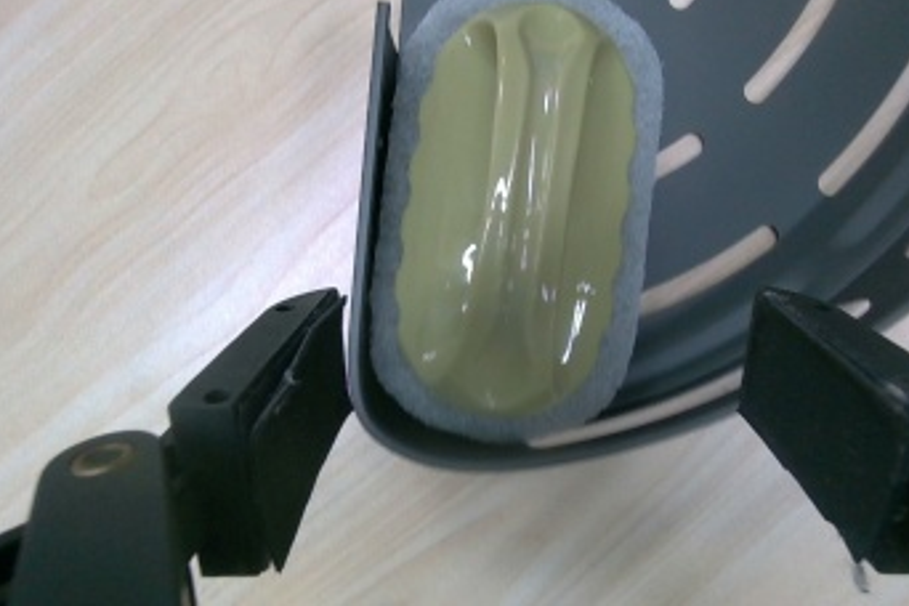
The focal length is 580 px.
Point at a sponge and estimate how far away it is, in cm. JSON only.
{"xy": [519, 176], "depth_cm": 14.9}
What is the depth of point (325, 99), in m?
0.189
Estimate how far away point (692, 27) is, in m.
0.192
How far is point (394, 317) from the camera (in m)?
0.165
